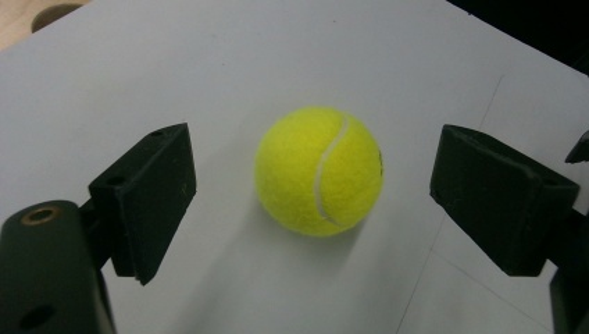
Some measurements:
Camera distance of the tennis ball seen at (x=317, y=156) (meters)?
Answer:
about 0.131 m
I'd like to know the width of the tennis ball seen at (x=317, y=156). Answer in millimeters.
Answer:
about 63 mm
